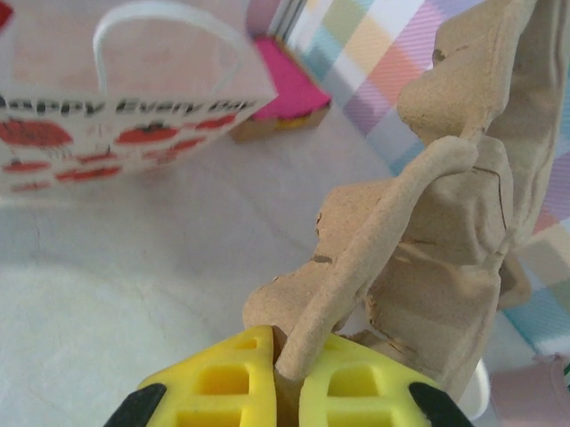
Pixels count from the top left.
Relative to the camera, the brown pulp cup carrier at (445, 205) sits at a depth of 11.6 cm.
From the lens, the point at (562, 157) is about 54.1 cm away.
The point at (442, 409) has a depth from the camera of 5.5 cm.
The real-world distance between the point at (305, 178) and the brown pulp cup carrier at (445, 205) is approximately 50.1 cm.
